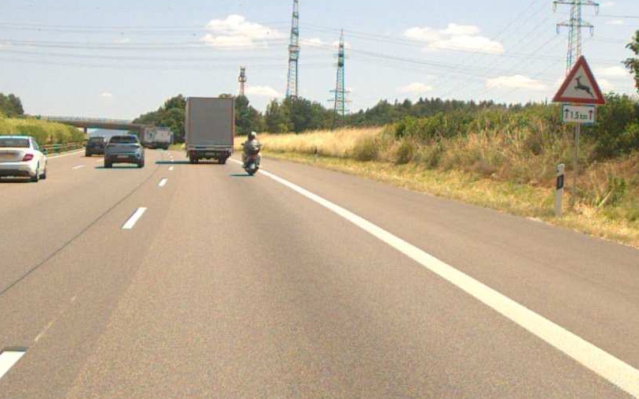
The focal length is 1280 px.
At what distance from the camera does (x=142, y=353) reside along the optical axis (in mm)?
8935

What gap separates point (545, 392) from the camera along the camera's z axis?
7.80m

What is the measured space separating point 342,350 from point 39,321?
2699 millimetres

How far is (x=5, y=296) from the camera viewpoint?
1184 cm

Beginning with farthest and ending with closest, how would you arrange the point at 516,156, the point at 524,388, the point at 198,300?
the point at 516,156 > the point at 198,300 > the point at 524,388

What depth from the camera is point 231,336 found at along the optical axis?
9.84 meters

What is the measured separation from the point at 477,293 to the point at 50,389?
590 centimetres

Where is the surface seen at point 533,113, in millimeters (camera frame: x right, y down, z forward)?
(7787, -2979, 46864)

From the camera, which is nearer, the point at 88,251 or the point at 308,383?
the point at 308,383

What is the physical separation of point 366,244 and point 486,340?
27.6 ft

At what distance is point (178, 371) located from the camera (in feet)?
27.1

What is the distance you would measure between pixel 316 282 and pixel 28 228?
27.0 ft

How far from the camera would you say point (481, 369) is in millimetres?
8587

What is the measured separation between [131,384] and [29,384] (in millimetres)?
619

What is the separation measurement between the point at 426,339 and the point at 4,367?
10.5ft

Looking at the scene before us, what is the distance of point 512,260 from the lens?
52.6 ft

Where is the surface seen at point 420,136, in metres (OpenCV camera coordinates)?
(5.04, -2.99, 64.01)

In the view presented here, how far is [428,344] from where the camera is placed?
947cm

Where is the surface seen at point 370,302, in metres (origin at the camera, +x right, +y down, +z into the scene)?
(0.47, 0.91, 11.84)

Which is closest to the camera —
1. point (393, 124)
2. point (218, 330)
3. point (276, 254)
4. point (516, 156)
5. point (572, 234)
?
point (218, 330)

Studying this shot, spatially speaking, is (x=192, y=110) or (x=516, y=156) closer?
(x=516, y=156)

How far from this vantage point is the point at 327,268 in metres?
14.8

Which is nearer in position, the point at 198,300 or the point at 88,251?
the point at 198,300
